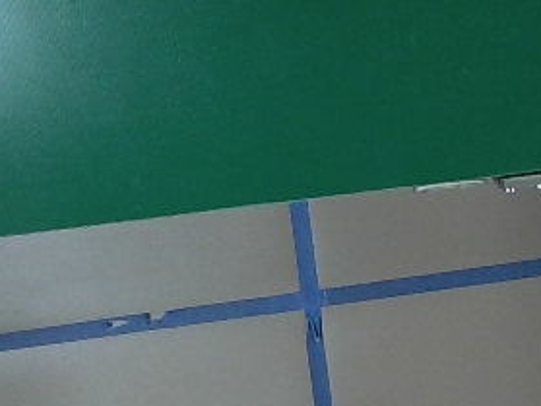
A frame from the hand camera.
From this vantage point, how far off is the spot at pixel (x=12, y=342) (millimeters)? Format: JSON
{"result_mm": 509}
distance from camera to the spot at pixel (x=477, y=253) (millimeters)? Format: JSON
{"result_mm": 487}
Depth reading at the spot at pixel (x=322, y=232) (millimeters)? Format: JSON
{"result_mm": 487}
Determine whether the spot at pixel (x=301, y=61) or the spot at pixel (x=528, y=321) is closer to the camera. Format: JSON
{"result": "spot at pixel (x=301, y=61)"}
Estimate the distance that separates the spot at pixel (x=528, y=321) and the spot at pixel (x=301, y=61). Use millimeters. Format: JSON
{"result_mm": 209}
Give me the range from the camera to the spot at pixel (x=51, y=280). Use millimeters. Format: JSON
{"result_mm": 499}
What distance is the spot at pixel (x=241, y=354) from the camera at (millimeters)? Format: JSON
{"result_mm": 506}
